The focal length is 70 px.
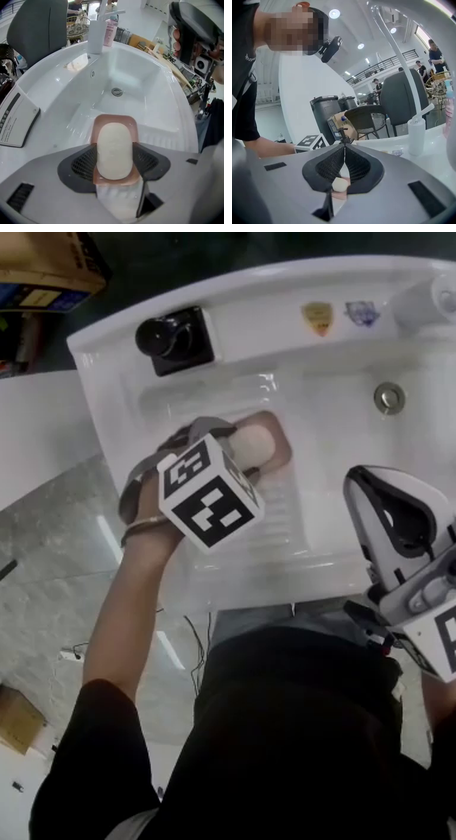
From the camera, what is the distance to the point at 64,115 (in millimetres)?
124

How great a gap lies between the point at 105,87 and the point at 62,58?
232 mm

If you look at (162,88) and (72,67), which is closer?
(72,67)

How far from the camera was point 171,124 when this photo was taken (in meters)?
0.166

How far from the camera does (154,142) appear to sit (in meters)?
0.124

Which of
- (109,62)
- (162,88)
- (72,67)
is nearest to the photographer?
(72,67)

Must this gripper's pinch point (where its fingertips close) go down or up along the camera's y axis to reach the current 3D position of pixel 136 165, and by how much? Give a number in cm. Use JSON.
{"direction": "down", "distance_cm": 1.8}

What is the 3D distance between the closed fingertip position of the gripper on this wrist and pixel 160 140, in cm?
10.5

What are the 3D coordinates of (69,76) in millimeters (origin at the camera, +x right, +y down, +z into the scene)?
(-90, -76, 118)

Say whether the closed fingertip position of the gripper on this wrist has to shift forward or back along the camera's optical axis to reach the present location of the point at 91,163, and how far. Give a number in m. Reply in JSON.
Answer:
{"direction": "back", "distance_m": 0.037}

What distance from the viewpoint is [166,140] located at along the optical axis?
12.7cm

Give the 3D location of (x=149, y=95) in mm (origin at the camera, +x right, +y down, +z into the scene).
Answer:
(209, -93, 331)

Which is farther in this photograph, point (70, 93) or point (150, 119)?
point (150, 119)

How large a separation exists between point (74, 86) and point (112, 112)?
0.607ft

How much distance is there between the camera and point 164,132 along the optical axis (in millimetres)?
136

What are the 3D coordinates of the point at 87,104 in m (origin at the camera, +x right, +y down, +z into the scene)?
(-0.082, -0.024, 0.213)

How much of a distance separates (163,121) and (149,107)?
114 mm

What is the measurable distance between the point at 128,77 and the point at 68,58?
342 mm

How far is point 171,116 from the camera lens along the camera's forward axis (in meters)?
0.175

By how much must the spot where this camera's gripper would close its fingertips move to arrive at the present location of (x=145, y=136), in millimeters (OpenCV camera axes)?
(63, -1, 20)

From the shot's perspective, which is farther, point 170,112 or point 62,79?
point 170,112

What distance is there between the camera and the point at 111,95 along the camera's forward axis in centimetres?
31.9

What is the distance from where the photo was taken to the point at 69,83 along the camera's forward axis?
0.114m

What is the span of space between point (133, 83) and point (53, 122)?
42.5 centimetres

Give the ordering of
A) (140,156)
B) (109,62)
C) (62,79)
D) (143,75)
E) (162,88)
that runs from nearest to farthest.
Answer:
(140,156) → (62,79) → (162,88) → (109,62) → (143,75)

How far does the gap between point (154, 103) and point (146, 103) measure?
0.064m

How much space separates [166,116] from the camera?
19.5 cm
